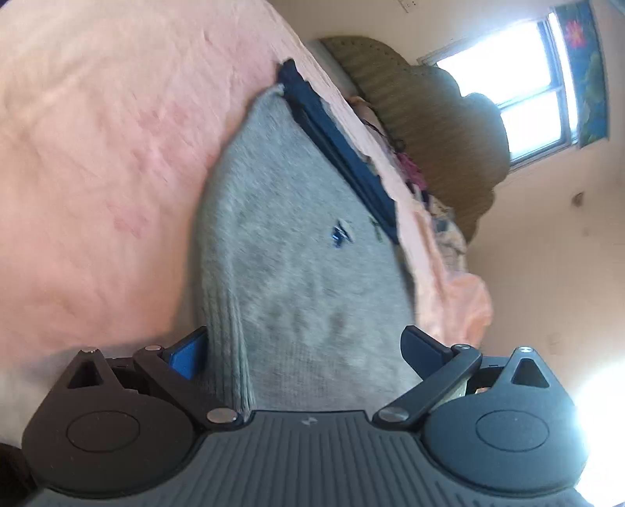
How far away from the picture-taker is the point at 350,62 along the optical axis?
1290 mm

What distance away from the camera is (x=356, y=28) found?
1.151 meters

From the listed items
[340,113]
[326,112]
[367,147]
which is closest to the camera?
[326,112]

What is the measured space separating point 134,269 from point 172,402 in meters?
0.086

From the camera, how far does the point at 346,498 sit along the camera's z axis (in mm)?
37

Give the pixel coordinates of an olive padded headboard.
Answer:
[441,129]

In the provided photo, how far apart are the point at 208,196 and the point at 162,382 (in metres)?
0.136

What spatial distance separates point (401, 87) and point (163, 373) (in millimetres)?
1747

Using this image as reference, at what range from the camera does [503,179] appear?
1.831 metres

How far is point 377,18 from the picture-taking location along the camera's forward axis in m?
1.093

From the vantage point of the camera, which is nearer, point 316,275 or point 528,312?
point 316,275

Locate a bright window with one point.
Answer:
(512, 90)

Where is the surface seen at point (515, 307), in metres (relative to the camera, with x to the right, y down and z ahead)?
(1.737, 0.406, 1.973)

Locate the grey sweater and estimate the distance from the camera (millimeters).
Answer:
[297,250], 250 millimeters

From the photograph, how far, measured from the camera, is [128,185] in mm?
136

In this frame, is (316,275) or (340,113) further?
(340,113)

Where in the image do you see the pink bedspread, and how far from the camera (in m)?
(90, 164), 0.116 m

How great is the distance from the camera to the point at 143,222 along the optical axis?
139 millimetres

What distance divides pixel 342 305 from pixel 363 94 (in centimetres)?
154.5

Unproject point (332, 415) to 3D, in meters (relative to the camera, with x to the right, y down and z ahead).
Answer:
(0.006, 0.036, 0.060)

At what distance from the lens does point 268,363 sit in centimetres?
17.5
